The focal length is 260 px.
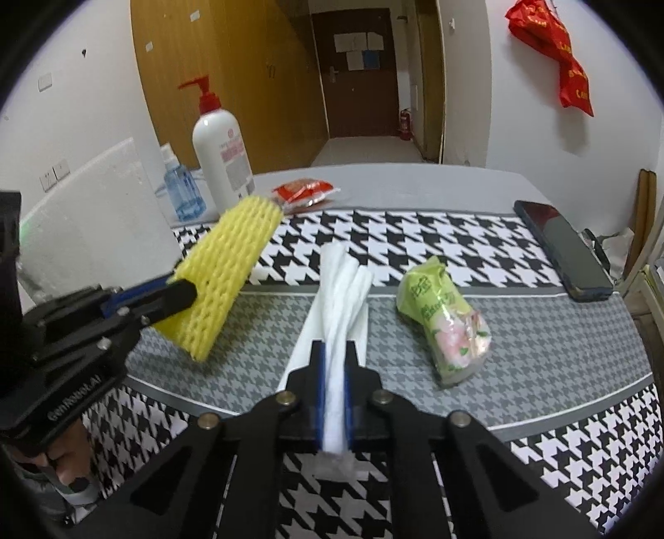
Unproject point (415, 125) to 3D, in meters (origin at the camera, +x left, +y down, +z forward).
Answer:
(-1.038, -1.954, 2.625)

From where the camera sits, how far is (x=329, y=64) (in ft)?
8.24

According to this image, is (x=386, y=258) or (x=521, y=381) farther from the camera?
(x=386, y=258)

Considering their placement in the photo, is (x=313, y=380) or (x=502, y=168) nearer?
(x=313, y=380)

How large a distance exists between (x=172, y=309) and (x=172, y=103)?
5.220 feet

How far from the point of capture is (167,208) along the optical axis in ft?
1.37

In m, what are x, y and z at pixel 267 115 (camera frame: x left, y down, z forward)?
(0.454, -1.160, 1.459)

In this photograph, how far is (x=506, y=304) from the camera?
169 millimetres

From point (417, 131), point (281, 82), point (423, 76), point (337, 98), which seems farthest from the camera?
point (337, 98)

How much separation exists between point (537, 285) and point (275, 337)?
230 millimetres

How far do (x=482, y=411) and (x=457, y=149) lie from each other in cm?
169.8

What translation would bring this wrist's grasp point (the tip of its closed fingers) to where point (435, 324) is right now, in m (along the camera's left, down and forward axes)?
(-0.057, -0.013, 0.006)

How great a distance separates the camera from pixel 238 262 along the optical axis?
0.493 ft

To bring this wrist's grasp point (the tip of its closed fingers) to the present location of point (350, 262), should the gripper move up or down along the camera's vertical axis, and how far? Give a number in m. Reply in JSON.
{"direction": "up", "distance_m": 0.049}

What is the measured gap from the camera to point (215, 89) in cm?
94.1

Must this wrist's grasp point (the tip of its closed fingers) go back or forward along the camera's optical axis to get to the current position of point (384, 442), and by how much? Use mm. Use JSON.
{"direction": "back", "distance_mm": 62}

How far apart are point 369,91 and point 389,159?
1331 millimetres

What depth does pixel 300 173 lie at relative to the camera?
401 millimetres

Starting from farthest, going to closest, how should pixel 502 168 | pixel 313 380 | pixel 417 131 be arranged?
pixel 417 131
pixel 502 168
pixel 313 380

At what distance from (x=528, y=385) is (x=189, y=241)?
0.39m

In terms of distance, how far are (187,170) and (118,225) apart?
0.604 ft

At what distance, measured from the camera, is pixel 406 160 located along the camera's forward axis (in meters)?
2.41

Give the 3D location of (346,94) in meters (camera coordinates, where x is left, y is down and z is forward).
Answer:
(-0.191, -2.602, 2.829)

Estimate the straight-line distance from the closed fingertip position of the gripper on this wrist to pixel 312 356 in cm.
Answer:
2.7

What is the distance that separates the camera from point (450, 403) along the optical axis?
0.420 feet

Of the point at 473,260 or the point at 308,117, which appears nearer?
the point at 473,260

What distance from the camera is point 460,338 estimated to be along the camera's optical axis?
0.13m
